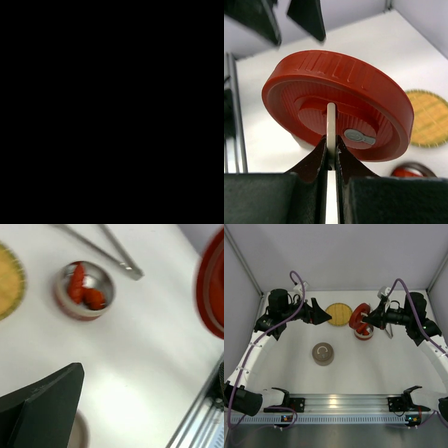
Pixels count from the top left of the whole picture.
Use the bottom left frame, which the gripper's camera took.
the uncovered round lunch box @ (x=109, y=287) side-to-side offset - left 3.3 in
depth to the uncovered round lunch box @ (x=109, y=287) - 19.4 in
